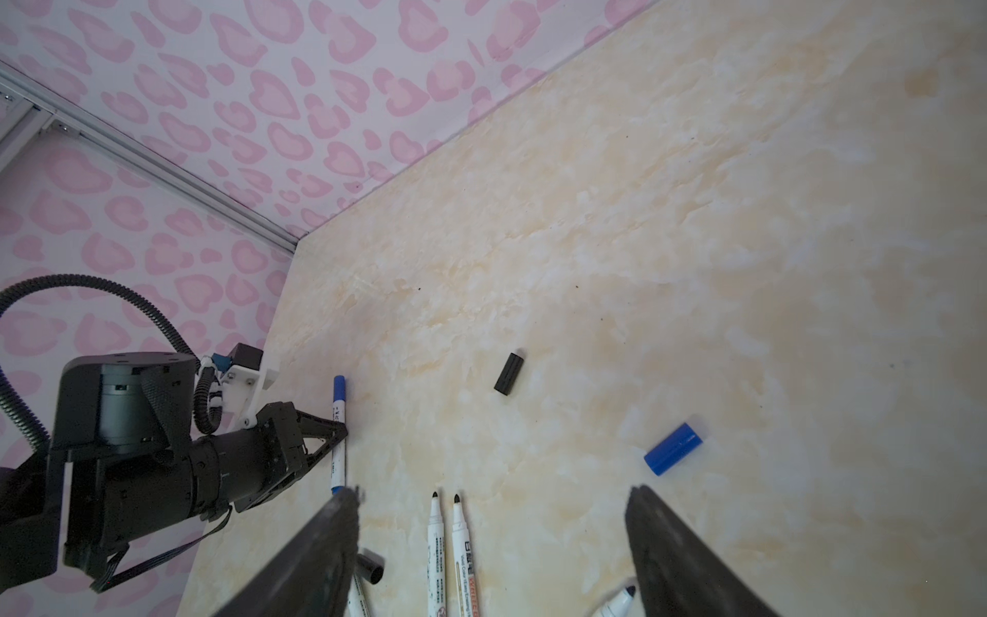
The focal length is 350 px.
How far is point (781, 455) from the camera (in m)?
0.19
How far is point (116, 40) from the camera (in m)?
0.48
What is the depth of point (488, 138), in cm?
48.5
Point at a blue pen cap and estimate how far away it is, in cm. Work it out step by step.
Location: (683, 440)
Opposite edges: (650, 468), (694, 431)
Apparent span = sqrt((694 - 650)**2 + (468 - 431)**2) = 57 px
True span ~ 3.4 cm
Distance from the camera = focal length * true span / apparent span = 350 * 3.4 / 57 = 20.9 cm
